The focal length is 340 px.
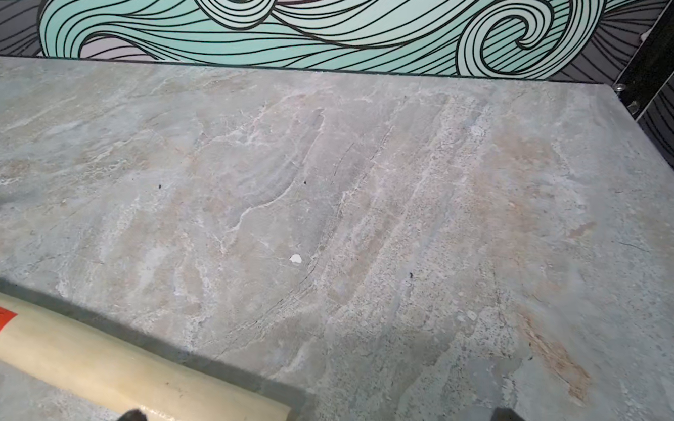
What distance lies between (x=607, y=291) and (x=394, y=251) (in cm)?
14.0

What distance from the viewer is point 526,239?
261mm

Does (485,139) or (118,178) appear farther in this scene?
(485,139)

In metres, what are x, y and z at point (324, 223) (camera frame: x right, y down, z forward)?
(-0.010, 0.010, 0.260)

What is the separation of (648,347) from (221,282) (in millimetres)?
267

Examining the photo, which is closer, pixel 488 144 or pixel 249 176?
pixel 249 176

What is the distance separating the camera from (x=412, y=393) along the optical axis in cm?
18.7

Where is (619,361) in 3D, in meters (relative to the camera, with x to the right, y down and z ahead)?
(0.164, 0.084, 0.208)

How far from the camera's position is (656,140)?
0.380 m

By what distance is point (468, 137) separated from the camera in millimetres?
338

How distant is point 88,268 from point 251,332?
12.6cm

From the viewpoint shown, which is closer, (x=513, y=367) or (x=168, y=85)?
(x=513, y=367)

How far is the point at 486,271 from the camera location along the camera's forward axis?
241 mm

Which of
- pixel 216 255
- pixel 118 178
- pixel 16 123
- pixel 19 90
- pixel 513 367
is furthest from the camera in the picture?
pixel 19 90

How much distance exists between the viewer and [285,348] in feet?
0.648

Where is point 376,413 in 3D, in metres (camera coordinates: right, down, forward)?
(0.021, 0.103, 0.179)

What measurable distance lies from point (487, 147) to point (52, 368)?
35.7cm

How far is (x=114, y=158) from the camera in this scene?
0.964 feet

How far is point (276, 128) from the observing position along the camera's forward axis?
333 mm

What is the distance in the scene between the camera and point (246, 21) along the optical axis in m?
0.429

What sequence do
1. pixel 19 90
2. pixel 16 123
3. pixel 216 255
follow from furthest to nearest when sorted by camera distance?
1. pixel 19 90
2. pixel 16 123
3. pixel 216 255

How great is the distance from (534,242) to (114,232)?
1.022 ft

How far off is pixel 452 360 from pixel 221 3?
0.435 metres
